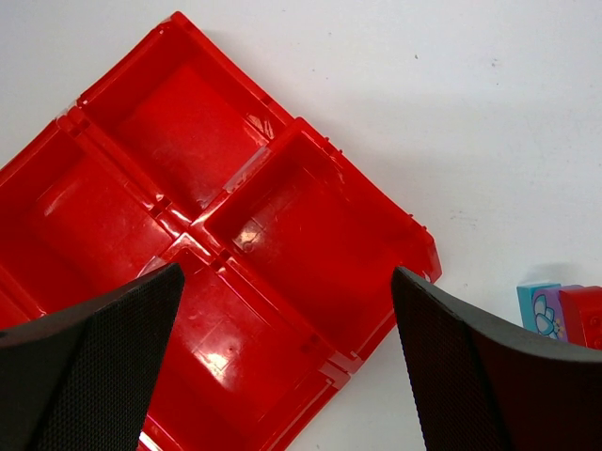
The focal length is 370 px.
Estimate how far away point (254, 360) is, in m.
0.335
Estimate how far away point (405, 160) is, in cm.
36.5
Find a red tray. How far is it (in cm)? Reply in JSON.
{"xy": [174, 163], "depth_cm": 35.7}
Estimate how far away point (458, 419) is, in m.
0.086
